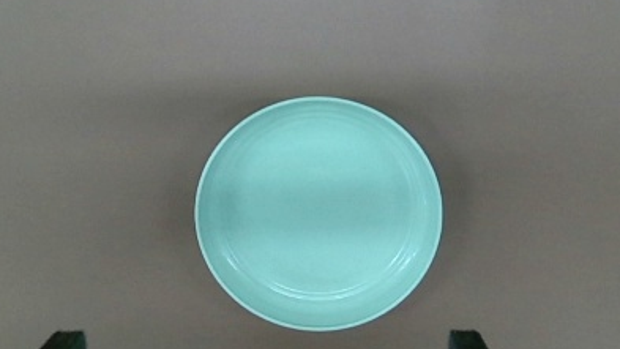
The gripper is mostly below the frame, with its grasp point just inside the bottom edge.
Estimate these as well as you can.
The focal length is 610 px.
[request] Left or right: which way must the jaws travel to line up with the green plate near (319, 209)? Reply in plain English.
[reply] Looks like right.
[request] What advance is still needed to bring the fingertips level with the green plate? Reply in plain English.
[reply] 0.342 m forward.
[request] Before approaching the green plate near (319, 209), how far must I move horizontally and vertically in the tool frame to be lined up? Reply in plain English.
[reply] It's 0.019 m right and 0.048 m down.
